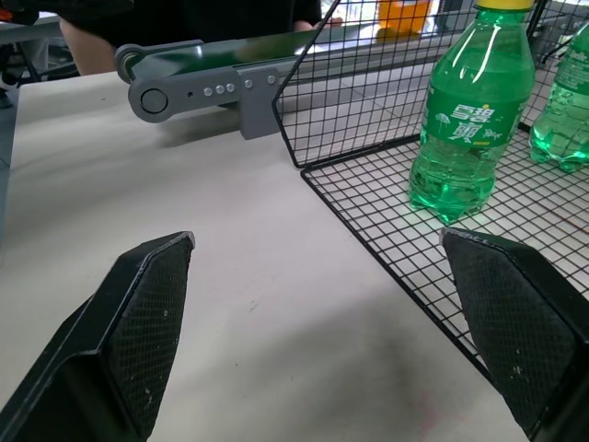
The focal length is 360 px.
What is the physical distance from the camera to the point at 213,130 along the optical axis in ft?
1.296

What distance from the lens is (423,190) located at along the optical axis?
0.278 meters

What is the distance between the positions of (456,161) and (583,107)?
14.9 centimetres

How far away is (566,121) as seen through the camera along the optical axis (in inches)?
12.25

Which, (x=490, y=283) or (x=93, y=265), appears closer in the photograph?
(x=490, y=283)

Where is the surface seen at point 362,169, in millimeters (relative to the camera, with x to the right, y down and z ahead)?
(69, -47, 340)

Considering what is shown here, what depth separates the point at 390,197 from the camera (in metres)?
0.309

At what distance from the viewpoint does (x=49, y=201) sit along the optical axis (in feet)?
0.987

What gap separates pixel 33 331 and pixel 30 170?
19.6 centimetres

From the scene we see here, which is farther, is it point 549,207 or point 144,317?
point 549,207

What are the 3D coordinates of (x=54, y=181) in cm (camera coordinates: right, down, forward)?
(-21.1, -3.4, 32.3)

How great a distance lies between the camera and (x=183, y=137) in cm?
38.3

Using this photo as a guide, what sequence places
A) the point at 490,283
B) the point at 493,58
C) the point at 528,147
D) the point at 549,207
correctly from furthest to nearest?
the point at 528,147, the point at 549,207, the point at 493,58, the point at 490,283

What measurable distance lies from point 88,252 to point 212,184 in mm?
113

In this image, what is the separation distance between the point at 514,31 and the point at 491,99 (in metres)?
0.039

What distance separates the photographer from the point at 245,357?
0.194 m

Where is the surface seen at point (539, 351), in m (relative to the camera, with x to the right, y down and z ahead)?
(0.045, 0.024, 0.064)

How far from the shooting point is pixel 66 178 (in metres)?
0.327

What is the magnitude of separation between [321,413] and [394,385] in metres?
0.041

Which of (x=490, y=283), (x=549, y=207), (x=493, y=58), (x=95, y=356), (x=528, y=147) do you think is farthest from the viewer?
(x=528, y=147)

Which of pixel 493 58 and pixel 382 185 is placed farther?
pixel 382 185

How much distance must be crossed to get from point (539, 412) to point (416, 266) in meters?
0.186

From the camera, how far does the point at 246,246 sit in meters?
0.260
